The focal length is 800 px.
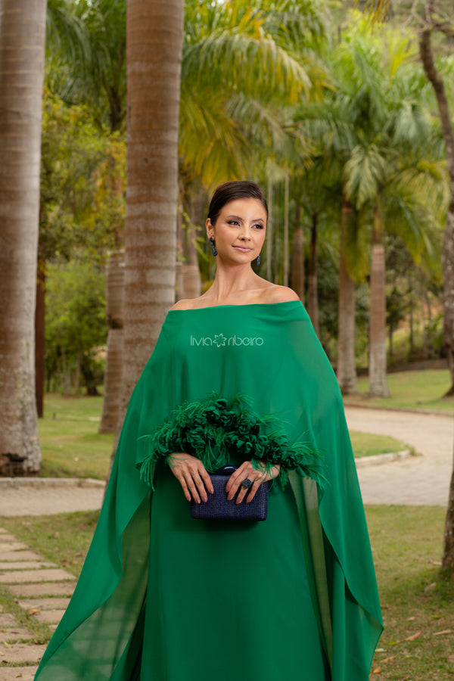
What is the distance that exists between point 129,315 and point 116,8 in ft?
29.7

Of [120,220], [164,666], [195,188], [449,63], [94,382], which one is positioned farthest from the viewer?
[94,382]

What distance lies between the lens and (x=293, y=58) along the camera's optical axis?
1468 centimetres

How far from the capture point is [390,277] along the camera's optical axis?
1592 inches

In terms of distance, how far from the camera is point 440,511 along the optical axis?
8914 millimetres

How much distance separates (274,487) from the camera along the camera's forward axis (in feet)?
9.15

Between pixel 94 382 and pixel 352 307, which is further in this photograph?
pixel 94 382

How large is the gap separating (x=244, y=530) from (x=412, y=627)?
2.39 meters

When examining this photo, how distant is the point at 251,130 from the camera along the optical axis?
16578mm

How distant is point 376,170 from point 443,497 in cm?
1806

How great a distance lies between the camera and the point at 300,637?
274 cm

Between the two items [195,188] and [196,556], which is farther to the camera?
[195,188]

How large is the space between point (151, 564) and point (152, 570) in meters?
0.02

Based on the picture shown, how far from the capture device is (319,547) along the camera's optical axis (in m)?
2.88

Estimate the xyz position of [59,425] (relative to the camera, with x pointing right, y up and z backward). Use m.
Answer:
(-3.86, -1.96, -18.33)

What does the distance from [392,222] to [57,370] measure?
669 inches

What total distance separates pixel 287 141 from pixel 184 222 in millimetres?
4113

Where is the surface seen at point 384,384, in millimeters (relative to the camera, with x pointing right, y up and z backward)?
(5610, -1582, -28453)

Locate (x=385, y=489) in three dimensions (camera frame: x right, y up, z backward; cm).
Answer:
(220, -206, -1104)

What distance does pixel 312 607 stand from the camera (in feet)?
9.19

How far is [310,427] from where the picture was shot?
2793mm

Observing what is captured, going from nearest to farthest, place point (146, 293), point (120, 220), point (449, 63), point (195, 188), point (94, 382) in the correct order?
point (146, 293) < point (120, 220) < point (195, 188) < point (449, 63) < point (94, 382)

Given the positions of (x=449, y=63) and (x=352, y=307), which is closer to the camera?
(x=449, y=63)
